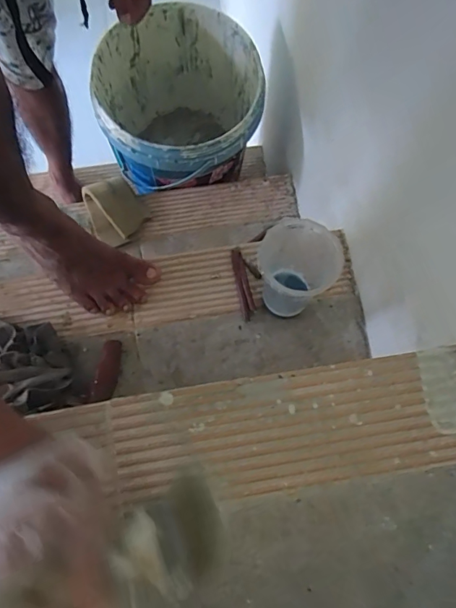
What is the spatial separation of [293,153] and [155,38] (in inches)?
14.23

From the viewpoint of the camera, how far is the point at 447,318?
16.41 inches

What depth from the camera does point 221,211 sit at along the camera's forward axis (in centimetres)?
90.6

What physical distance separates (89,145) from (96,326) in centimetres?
57.4

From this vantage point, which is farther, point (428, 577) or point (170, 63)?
point (170, 63)

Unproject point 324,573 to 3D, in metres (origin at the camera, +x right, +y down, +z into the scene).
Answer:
(0.077, 0.215, 0.339)

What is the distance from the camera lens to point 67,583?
22.8cm

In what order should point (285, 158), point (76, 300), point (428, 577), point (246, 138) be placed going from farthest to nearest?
point (285, 158) → point (246, 138) → point (76, 300) → point (428, 577)

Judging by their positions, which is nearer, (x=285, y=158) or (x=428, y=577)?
(x=428, y=577)

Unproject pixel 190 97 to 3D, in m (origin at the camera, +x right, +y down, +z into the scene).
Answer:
(-0.088, -0.483, 1.048)

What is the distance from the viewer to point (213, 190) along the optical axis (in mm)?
919

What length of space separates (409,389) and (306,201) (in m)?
0.534

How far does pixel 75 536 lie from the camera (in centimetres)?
24.0

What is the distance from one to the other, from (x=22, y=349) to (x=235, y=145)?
0.516 meters

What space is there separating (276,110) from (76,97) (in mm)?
418

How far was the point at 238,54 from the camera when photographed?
34.50 inches

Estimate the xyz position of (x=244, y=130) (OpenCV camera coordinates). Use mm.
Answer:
(30, -310, 797)

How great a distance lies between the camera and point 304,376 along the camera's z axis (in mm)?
383

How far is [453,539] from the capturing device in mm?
348

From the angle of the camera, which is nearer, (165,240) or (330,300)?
(330,300)

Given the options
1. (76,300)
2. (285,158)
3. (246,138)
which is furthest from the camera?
(285,158)

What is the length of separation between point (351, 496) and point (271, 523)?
0.070 meters

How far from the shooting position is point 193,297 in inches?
24.67
